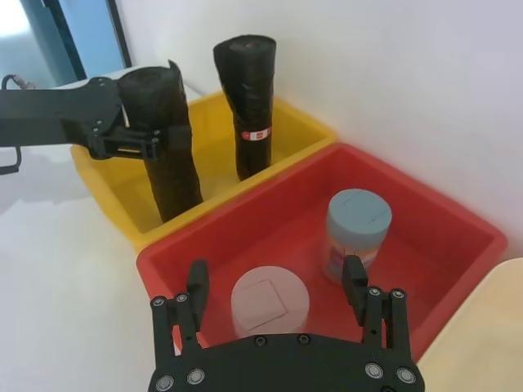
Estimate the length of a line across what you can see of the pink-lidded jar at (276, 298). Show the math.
Real size ≈ 4.8 cm
Opposite edges: (230, 303), (308, 296)
Size in pixels = sqrt((308 - 230)^2 + (303 - 296)^2) = 78 px
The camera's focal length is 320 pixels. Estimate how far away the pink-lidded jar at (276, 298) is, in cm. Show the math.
Distance from the camera = focal length * real size / size in pixels = 320 * 4.8 / 78 = 19.7 cm
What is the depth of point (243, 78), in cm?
28.0
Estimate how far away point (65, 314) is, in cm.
28.9
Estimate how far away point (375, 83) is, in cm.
30.1
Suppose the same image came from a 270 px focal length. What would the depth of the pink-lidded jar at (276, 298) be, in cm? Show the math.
Distance from the camera = focal length * real size / size in pixels = 270 * 4.8 / 78 = 16.6 cm
